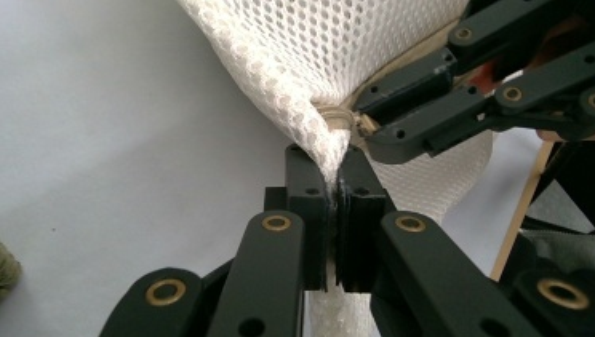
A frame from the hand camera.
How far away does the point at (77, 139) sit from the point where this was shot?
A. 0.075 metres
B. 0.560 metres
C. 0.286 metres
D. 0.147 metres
D

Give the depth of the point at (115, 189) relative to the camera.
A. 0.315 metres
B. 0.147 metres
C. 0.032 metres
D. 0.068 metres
B

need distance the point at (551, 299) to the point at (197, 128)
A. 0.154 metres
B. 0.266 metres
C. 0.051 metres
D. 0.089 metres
A

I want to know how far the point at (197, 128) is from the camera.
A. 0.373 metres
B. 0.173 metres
B

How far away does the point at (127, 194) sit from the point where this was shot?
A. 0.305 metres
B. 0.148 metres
B

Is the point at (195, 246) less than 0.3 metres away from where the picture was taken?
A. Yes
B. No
A

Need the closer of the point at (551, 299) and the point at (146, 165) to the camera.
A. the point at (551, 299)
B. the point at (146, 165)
A

